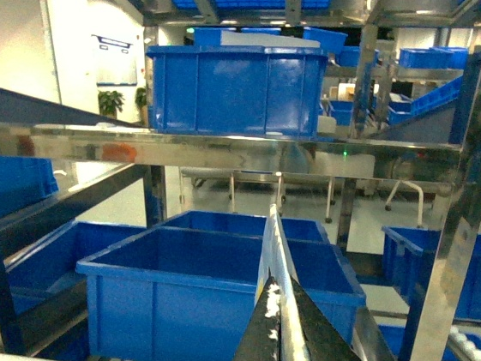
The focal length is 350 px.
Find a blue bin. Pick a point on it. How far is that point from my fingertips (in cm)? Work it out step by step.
Where the fingertips would meet: at (278, 287), depth ≈ 10.0 cm
Blue bin: at (227, 88), depth ≈ 66.7 cm
Ahead = object depth - fingertip depth = 66.7 - 10.0 = 56.7 cm
Right of the fingertips ≈ -4.9 cm
Down from the fingertips ≈ -25.9 cm
Straight-line distance = sqrt(ahead^2 + right^2 + down^2) = sqrt(56.7^2 + (-4.9)^2 + (-25.9)^2) = 62.5 cm
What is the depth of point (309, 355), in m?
0.07
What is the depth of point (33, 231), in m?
0.69
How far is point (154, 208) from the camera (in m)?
1.26
